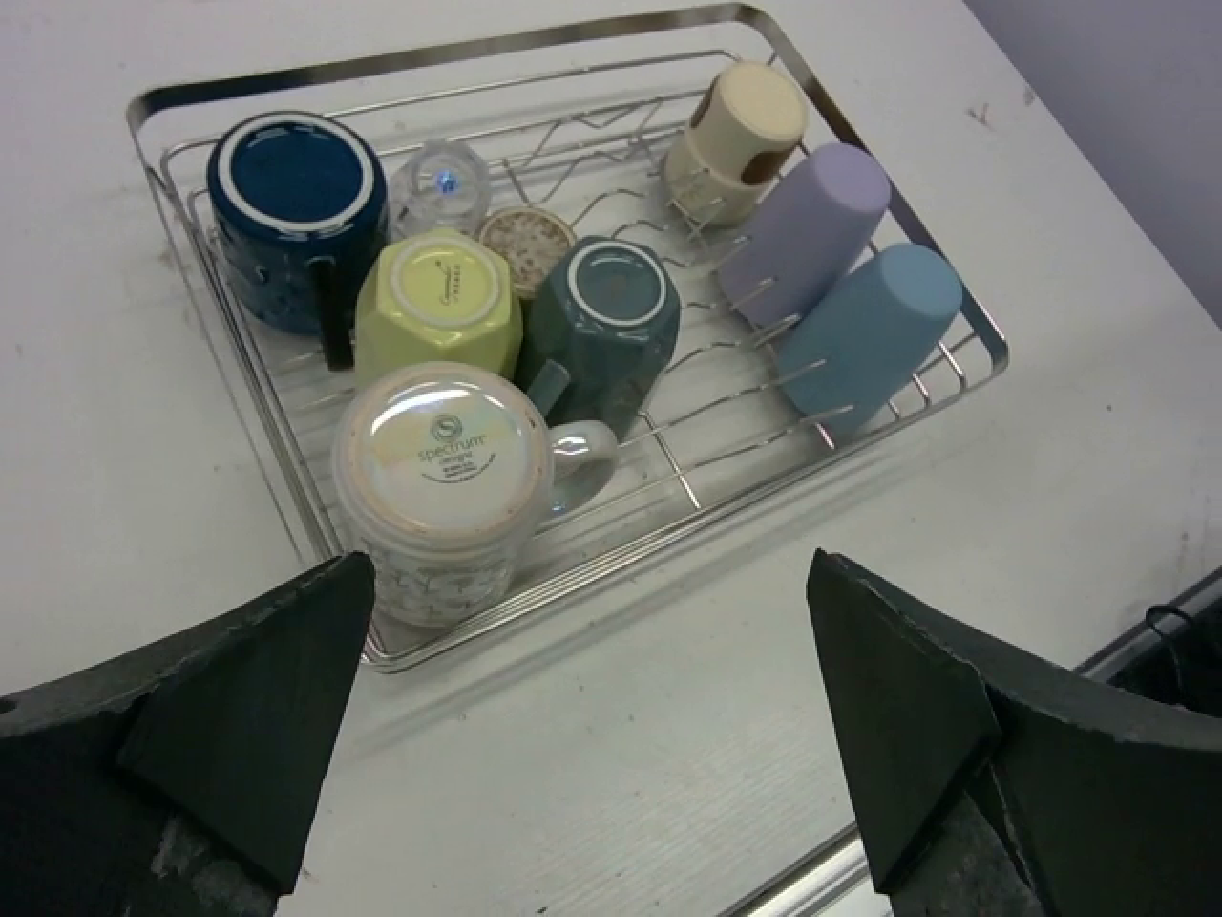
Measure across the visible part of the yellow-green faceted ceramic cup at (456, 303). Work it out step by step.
True size ≈ 7.0 cm
Endpoints: (357, 310), (515, 299)
Size in pixels = √((515 - 357)² + (310 - 299)²) = 158 px
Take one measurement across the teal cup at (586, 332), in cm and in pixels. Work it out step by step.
True size ≈ 7.2 cm
Endpoints: (528, 320), (672, 351)
Size in pixels = √((672 - 528)² + (351 - 320)²) = 147 px
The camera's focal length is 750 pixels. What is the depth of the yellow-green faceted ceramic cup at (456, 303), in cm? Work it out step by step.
Distance = focal length × true size / size in pixels = 750 × 7.0 / 158 = 33.2 cm
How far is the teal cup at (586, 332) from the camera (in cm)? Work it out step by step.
Distance = focal length × true size / size in pixels = 750 × 7.2 / 147 = 36.7 cm
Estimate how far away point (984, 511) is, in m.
0.533
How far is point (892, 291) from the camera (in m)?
0.403
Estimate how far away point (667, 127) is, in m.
0.591
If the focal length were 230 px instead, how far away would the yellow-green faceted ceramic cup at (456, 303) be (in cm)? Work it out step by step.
Distance = focal length × true size / size in pixels = 230 × 7.0 / 158 = 10.2 cm
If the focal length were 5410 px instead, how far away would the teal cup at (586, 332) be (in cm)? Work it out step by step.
Distance = focal length × true size / size in pixels = 5410 × 7.2 / 147 = 265.0 cm
